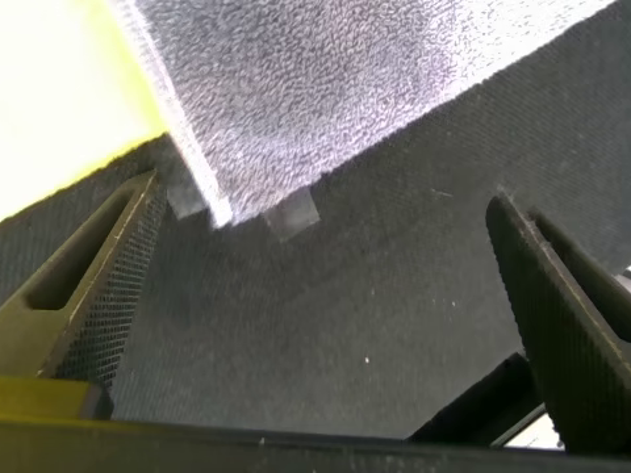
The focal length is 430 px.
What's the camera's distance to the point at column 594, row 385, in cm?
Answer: 8
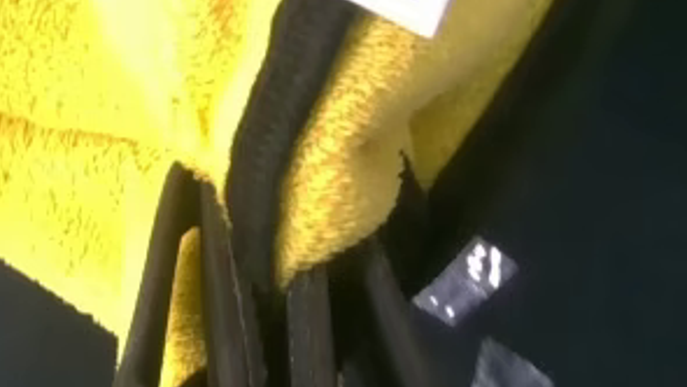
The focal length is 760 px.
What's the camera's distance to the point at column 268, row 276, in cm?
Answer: 9
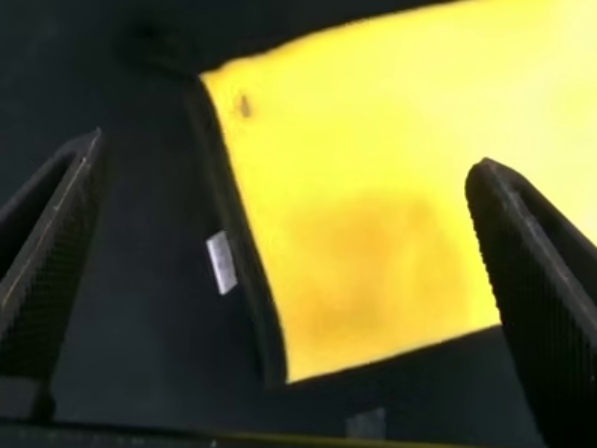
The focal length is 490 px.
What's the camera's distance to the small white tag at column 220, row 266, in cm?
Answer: 21
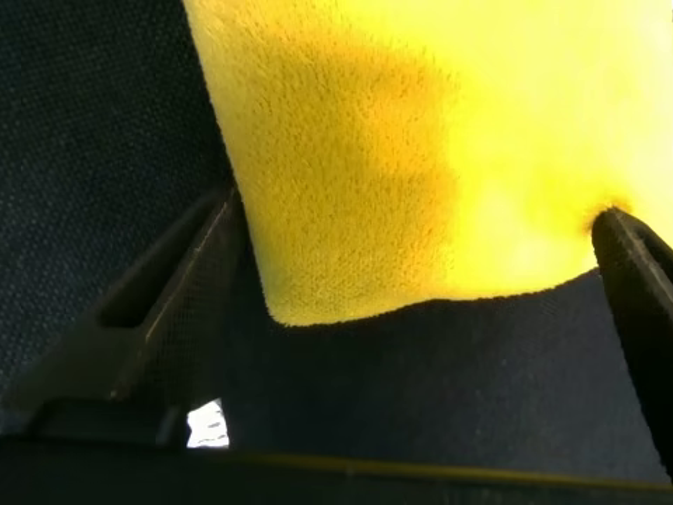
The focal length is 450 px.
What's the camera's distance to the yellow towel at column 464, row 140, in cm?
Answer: 10
